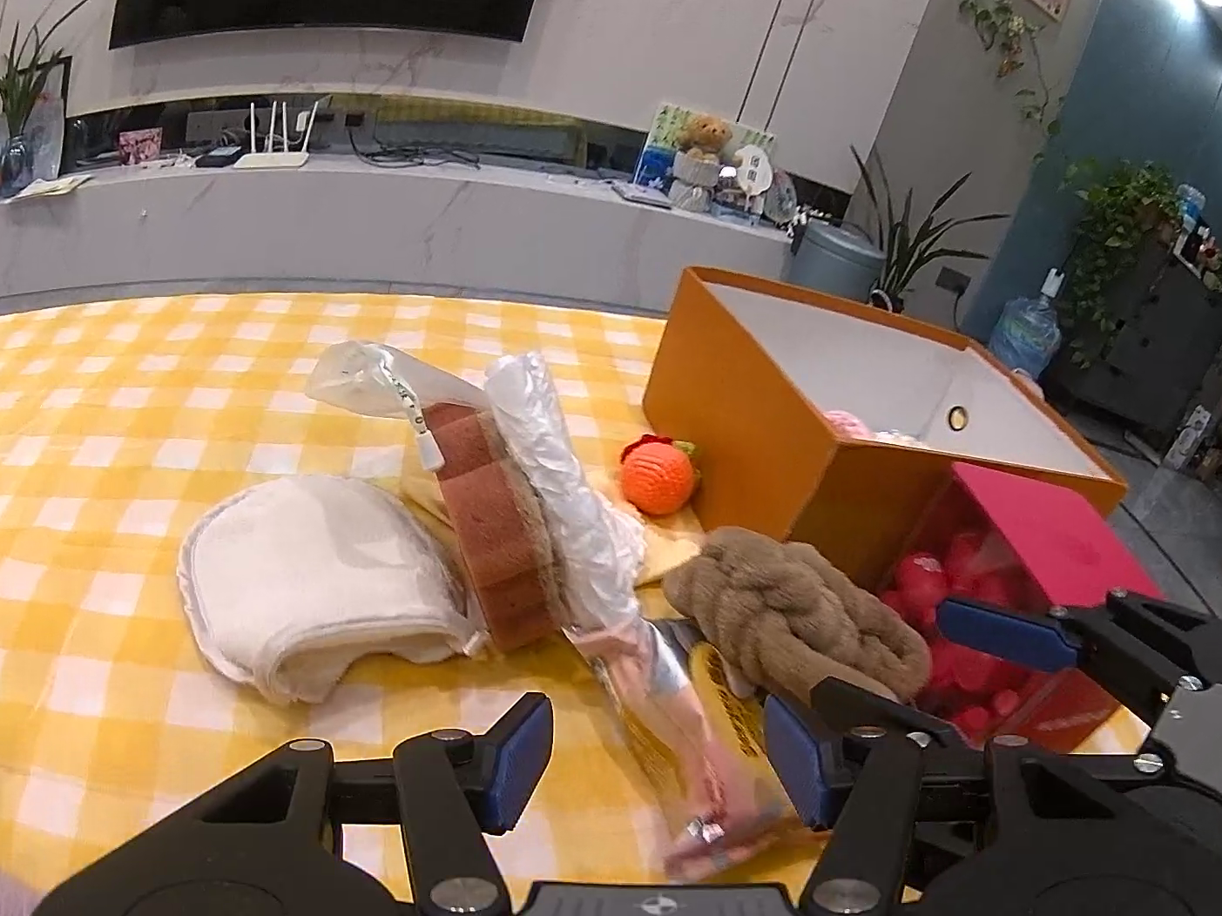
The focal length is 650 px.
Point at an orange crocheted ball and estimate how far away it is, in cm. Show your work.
Location: (657, 470)
Edges: (658, 437), (658, 515)
Size in pixels = 515 - 437 = 78 px
Real size ≈ 4.6 cm
Depth = focal length * real size / size in pixels = 650 * 4.6 / 78 = 38.3 cm
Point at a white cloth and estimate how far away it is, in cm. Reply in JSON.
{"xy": [304, 576], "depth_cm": 26.8}
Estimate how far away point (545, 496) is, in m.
0.243
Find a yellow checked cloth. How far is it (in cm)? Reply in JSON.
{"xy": [105, 423], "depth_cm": 30.1}
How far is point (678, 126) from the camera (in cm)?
160.8
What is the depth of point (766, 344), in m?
0.467
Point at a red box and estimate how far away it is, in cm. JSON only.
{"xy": [1010, 541], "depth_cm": 25.0}
